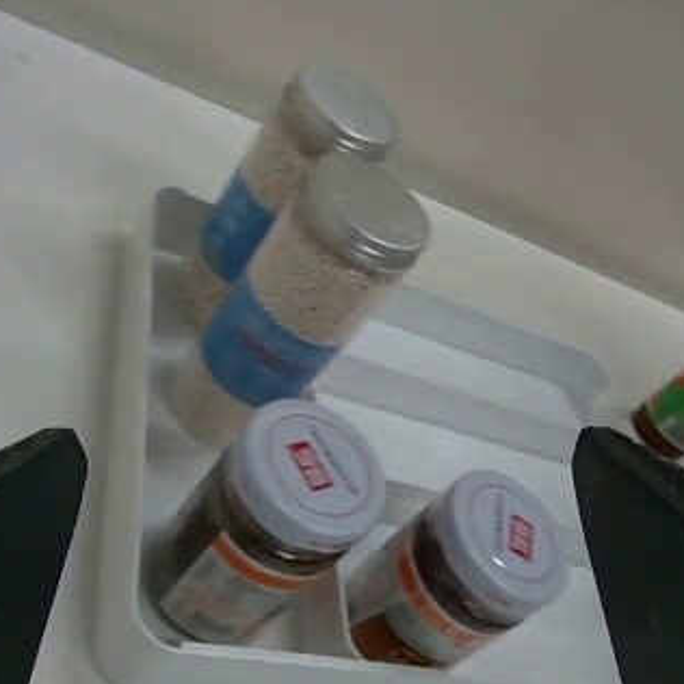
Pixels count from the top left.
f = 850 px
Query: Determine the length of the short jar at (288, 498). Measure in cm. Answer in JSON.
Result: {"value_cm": 10.6}
